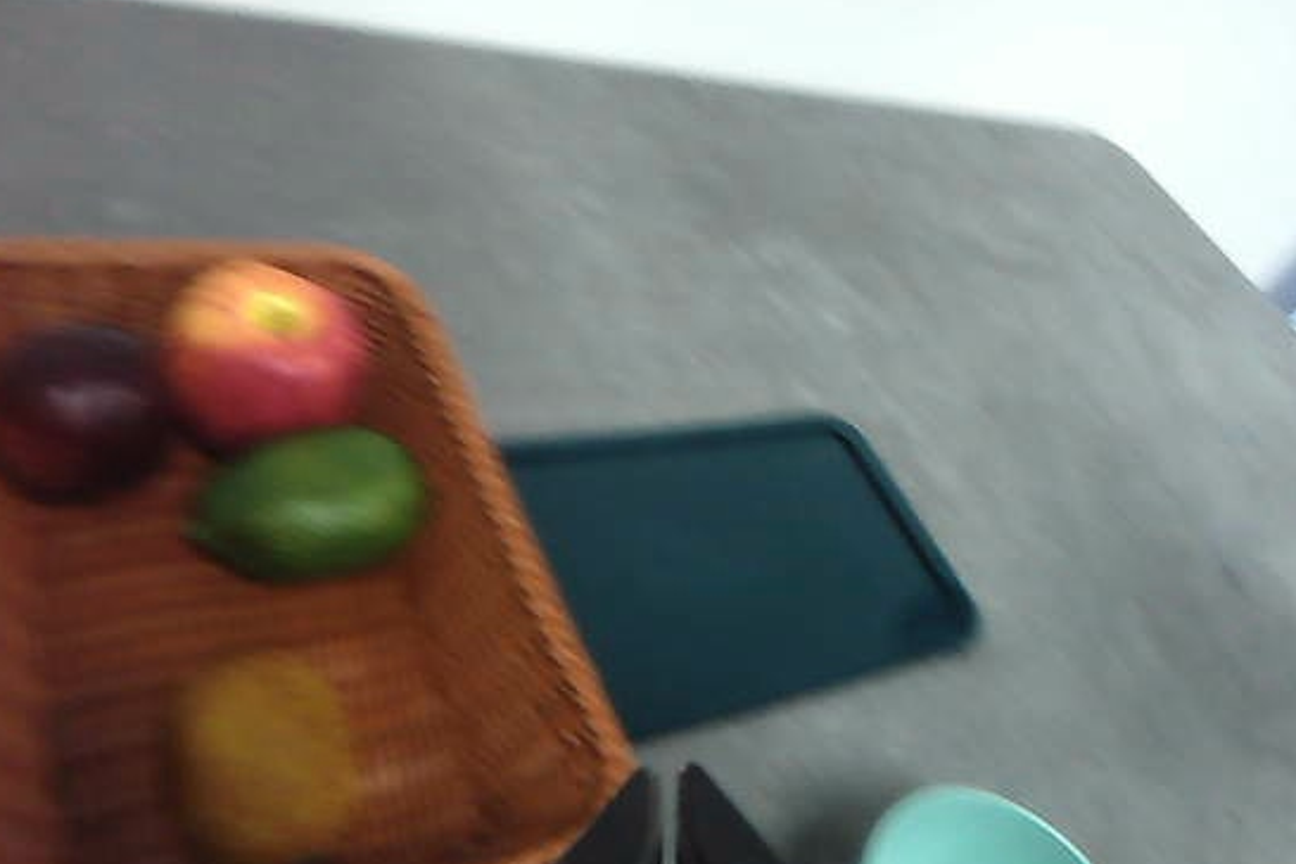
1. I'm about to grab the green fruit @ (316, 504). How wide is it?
Around 5.1 cm
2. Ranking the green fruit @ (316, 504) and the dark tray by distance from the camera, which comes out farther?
The dark tray
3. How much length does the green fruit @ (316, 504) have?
Around 8.3 cm
